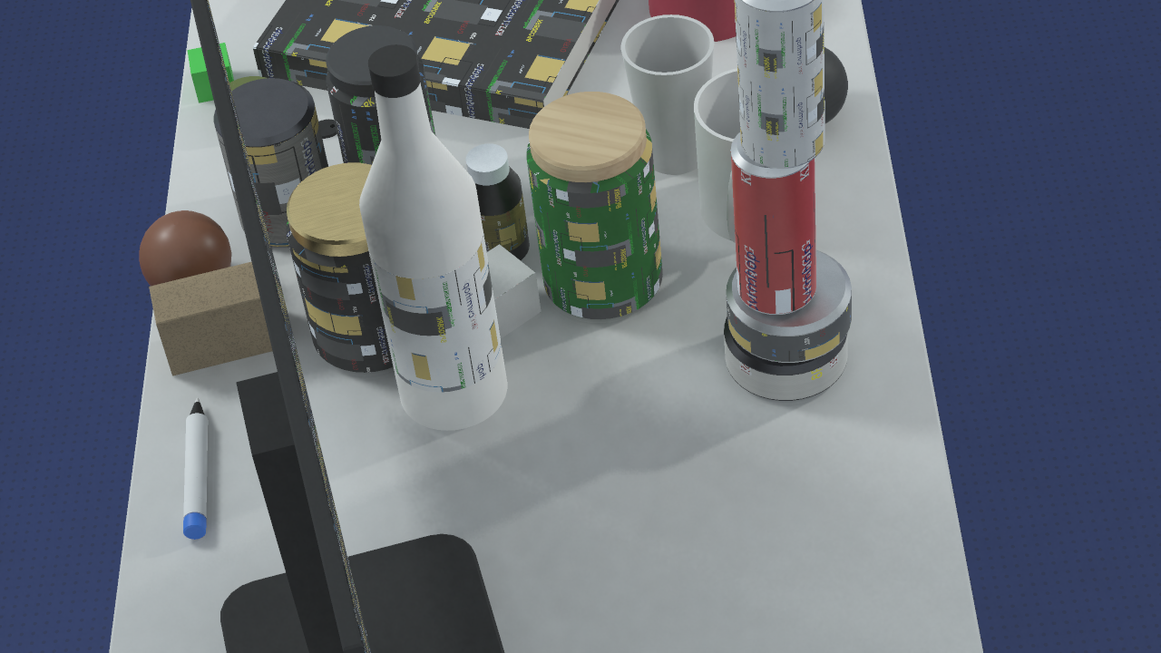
pixel (229, 19) or the jar @ (595, 205) farther away = Pixel (229, 19).
the can @ (774, 233) or pixel (56, 382) farther away = Pixel (56, 382).
viewer distance to the cup @ (668, 83) = 1.68m.
sensor-to-ball @ (182, 248) distance = 1.66m.
real distance the cup @ (668, 83) to the jar @ (595, 205) = 0.15m.
camera distance pixel (212, 336) minus pixel (795, 95) = 0.23m.
pixel (417, 365) ↔ the can @ (774, 233) distance = 0.26m.
